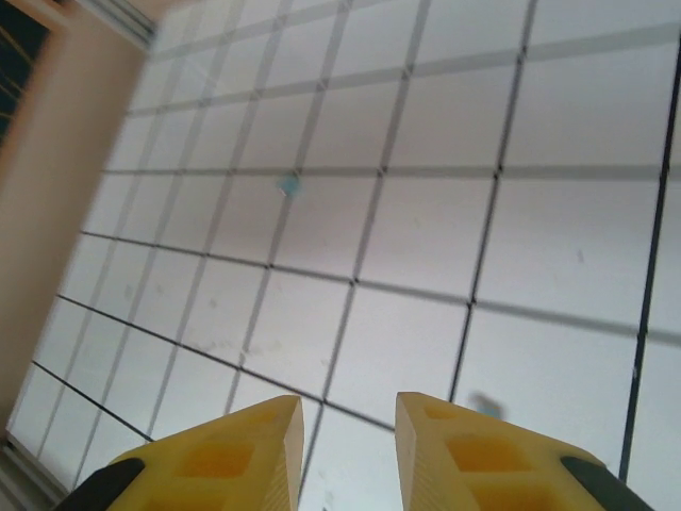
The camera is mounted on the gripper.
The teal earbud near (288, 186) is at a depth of 17 in.
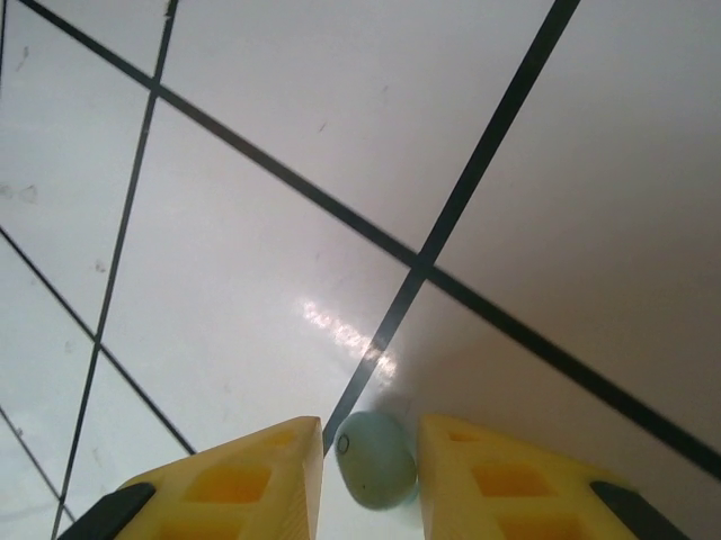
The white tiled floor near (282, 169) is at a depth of 4 in.
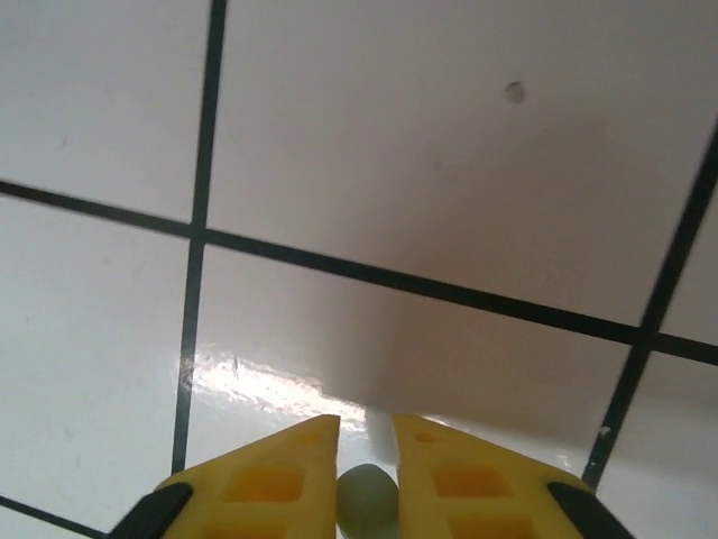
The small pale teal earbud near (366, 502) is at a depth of 3 in.
